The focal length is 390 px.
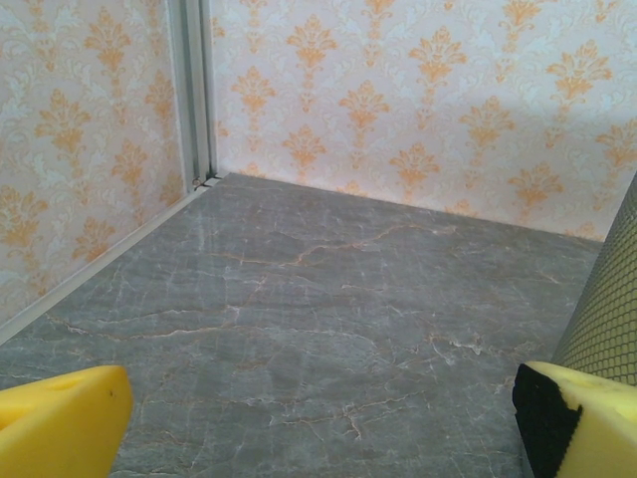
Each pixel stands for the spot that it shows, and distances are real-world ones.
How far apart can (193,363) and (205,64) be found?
1.267ft

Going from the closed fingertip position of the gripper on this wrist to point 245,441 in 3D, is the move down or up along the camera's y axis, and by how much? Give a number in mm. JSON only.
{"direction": "down", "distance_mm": 72}

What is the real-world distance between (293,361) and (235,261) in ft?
0.40

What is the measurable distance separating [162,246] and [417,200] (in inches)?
12.36

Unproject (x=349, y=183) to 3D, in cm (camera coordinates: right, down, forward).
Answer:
(4.8, -7.4, 51.9)

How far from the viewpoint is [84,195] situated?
375mm

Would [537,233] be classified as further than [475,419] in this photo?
Yes

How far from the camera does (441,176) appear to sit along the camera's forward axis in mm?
483

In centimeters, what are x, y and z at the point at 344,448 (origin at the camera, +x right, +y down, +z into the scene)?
(1.7, 11.0, 20.6)

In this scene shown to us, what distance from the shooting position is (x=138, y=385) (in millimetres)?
229

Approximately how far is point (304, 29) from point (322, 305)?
1.073ft

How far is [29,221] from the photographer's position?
326mm

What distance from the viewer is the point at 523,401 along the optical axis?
0.292 ft

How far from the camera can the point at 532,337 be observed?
288mm

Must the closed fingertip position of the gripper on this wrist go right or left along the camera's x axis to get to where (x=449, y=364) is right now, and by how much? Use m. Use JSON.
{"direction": "right", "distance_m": 0.089}

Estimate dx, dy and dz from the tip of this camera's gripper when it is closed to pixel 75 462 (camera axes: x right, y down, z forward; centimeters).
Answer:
(-4.8, 0.9, -1.7)

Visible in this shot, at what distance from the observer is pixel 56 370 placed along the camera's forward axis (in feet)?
0.77

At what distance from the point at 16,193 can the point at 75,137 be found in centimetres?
7.3

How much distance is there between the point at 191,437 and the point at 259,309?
0.347ft

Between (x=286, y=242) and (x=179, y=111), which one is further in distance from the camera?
(x=179, y=111)

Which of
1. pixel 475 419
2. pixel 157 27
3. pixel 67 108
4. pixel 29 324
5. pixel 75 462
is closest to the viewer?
pixel 75 462

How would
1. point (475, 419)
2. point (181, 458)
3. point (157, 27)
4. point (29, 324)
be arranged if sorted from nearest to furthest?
point (181, 458), point (475, 419), point (29, 324), point (157, 27)

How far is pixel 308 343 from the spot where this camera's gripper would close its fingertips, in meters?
0.18

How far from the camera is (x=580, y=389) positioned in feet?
0.24

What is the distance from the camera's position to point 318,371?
248 mm

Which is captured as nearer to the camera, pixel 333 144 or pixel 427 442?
pixel 427 442

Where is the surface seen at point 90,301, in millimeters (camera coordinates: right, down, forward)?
(-166, 45, 288)
